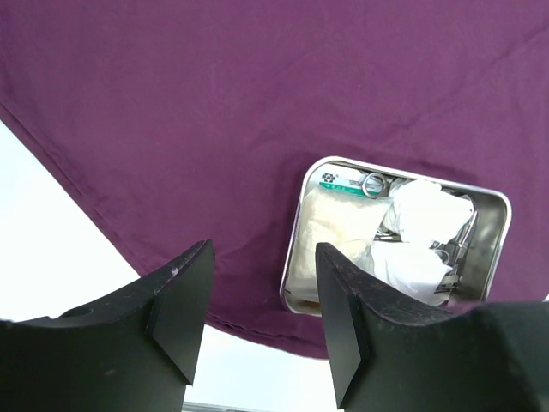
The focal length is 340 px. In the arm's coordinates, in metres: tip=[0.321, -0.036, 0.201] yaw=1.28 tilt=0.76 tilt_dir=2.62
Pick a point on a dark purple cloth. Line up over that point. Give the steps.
Dark purple cloth: pixel (180, 116)
Going straight down, the gripper lands at: (230, 199)
Gap right in the image ≈ -0.044 m
Gap up in the image ≈ 0.079 m
Image right, in the arm's axes = (cos(yaw), sin(yaw)) = (cos(1.28), sin(1.28)) = (0.287, 0.958)
Image up, in the arm's axes = (-sin(yaw), cos(yaw)) = (-0.958, 0.287)
Move = gap right × image right + gap up × image up = -0.044 × (0.287, 0.958) + 0.079 × (-0.958, 0.287) = (-0.088, -0.019) m
Goal = tip + move = (0.321, -0.036) + (-0.088, -0.019) = (0.233, -0.055) m
Length of the move = √((-0.088)² + (-0.019)²) = 0.090 m
Lined up before the move (within 0.02 m)? 0.090 ≥ 0.02, so no
